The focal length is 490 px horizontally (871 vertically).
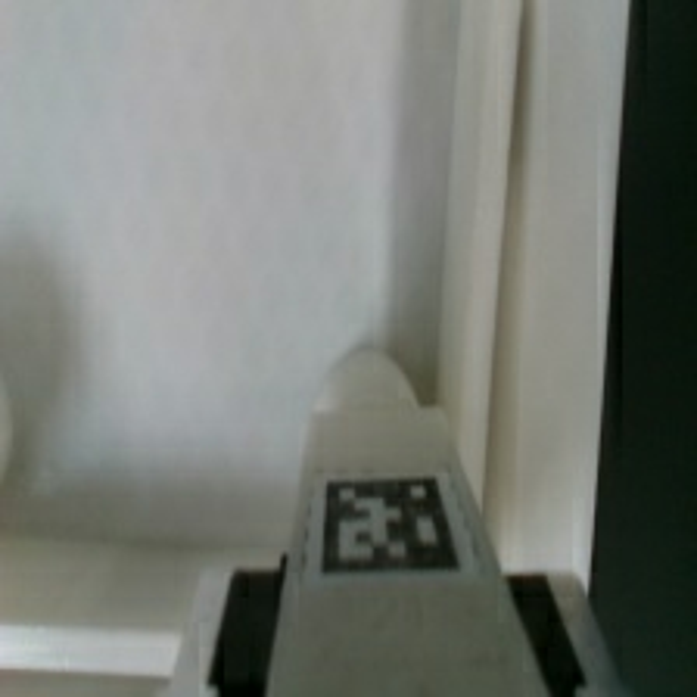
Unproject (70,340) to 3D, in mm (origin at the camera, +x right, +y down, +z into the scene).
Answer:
(-78, 0, 135)

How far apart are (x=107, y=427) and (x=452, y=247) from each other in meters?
0.100

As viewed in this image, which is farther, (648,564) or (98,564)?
(648,564)

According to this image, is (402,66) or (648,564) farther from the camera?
(648,564)

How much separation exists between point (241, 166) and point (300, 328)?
1.16 inches

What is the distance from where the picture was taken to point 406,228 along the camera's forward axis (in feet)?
0.448

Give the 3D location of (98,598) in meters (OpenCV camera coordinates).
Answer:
(-0.062, 0.035, 0.119)

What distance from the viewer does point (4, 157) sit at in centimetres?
12.8

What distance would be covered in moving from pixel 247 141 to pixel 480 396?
2.79 inches

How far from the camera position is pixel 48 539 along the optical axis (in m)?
0.138

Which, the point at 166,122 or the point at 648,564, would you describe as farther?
the point at 648,564

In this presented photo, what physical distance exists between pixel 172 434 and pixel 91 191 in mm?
42

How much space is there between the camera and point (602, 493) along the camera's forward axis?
0.151 m

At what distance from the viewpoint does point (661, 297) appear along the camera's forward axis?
144 mm

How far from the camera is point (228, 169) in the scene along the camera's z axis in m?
0.132

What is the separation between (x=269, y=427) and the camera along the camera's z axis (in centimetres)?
14.2

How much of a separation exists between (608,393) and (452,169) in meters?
0.062

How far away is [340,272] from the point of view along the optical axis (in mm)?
137

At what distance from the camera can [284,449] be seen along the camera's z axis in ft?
0.468

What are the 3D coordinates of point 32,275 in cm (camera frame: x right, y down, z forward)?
(-8.6, -1.0, 13.2)
